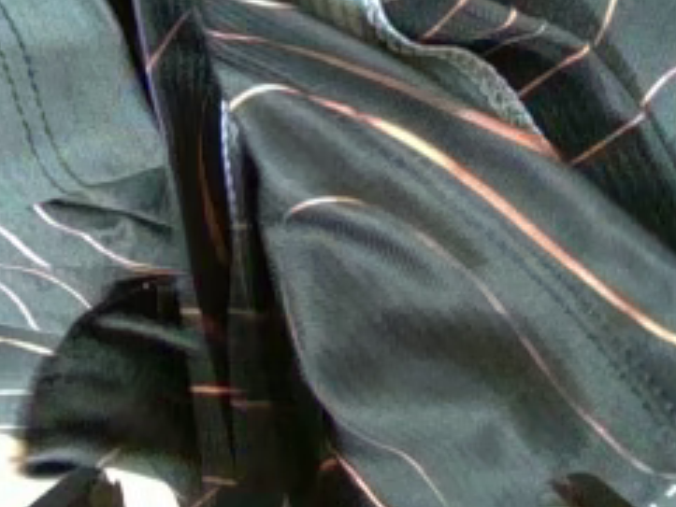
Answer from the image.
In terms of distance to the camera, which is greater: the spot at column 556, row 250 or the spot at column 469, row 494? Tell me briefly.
The spot at column 469, row 494 sits farther back.
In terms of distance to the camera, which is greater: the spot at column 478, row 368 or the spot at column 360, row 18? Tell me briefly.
The spot at column 478, row 368 sits farther back.
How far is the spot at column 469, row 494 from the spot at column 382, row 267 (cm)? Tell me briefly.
That's roughly 4.6cm.
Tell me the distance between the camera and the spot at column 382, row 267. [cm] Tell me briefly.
The camera is 14.6cm from the spot at column 382, row 267.
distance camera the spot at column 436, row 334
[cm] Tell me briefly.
14.9cm or so.
